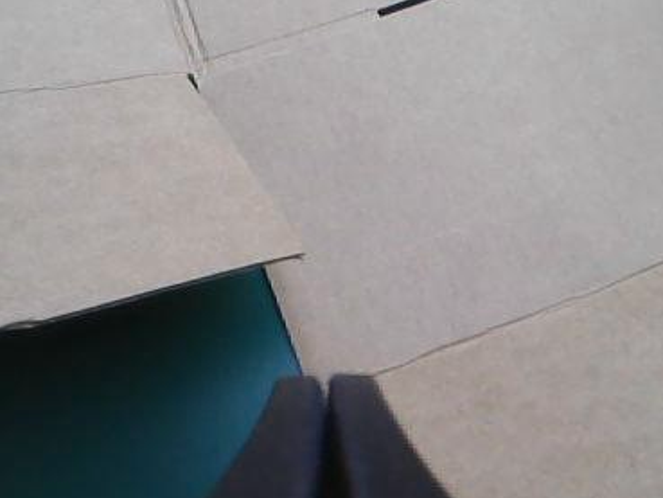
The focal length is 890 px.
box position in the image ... x=511, y=180
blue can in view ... no
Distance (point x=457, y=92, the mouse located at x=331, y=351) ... not visible
